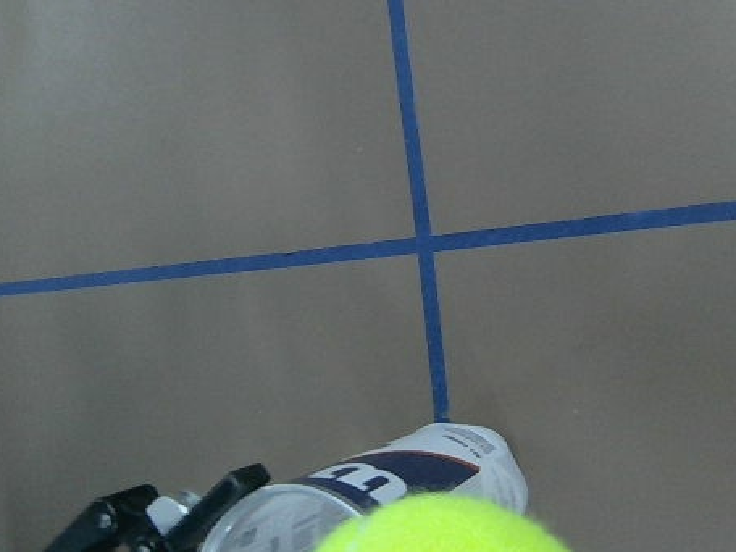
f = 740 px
(1) how far away is pixel column 209, row 331 from pixel column 407, row 120
Answer in centimetres. Leave out the unit.
Solution: 19.8
(2) What is the distance between the camera and pixel column 209, row 331? Answer in centimetres. Leave out the unit.
Solution: 51.3
(3) When you look at this photo, can you tell me which of the two, pixel column 50, row 526 or pixel column 407, row 120, is positioned farther away from the camera that took it?
Solution: pixel column 50, row 526
(4) How far are pixel column 307, row 171 and pixel column 50, row 526 from each other? Answer in centimetres. Leave out the unit.
Solution: 33.7
